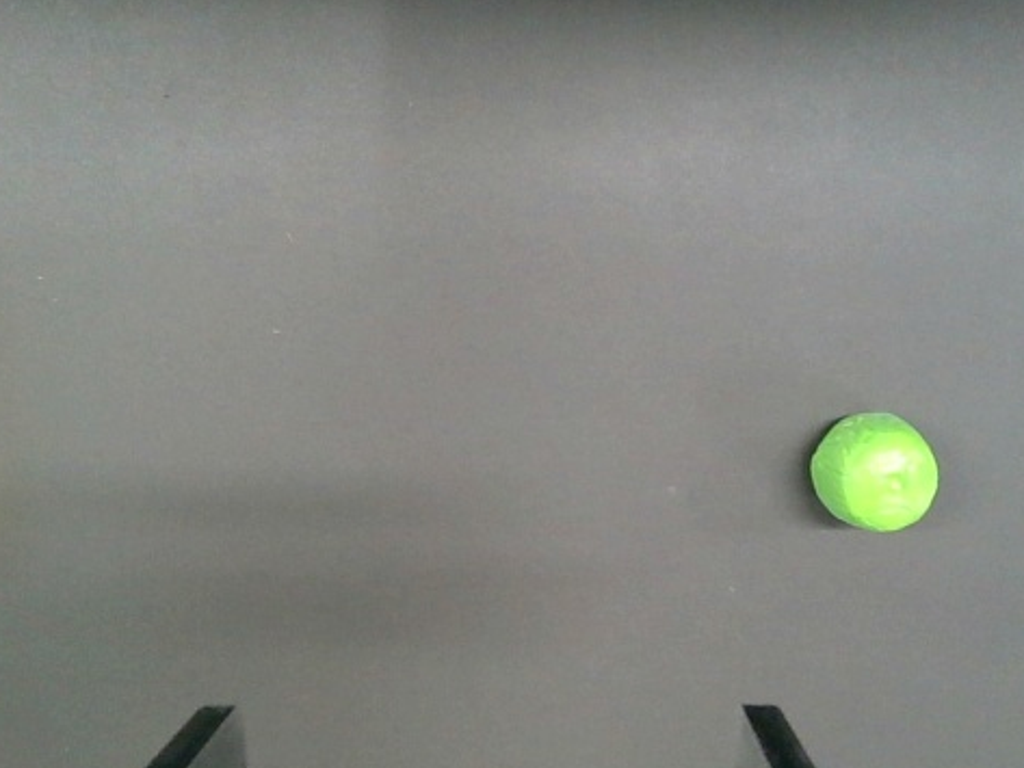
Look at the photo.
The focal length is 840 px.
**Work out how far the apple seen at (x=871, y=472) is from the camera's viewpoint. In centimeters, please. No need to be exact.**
51 cm

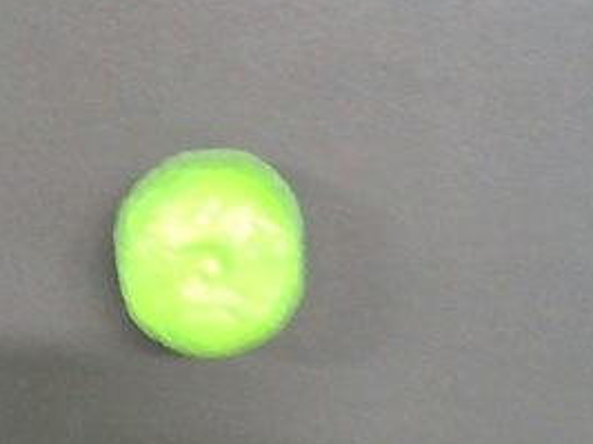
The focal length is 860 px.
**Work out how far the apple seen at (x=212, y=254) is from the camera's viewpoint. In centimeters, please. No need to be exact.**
28 cm

